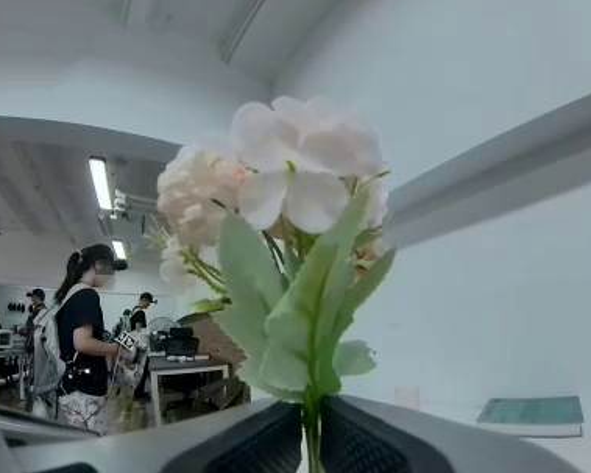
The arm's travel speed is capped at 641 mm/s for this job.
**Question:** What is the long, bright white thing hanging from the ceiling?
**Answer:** It is a ceiling light.

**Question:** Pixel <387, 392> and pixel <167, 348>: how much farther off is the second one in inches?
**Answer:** 84.6

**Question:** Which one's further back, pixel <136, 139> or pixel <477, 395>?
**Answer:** pixel <136, 139>

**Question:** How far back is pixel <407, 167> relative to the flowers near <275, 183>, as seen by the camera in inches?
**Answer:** 24.6

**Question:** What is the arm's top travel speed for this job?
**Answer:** 641 mm/s

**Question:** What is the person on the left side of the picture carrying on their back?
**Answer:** A backpack

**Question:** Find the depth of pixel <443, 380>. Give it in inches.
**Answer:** 23.2

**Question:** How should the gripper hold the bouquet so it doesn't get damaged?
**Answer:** Gently, by the stems

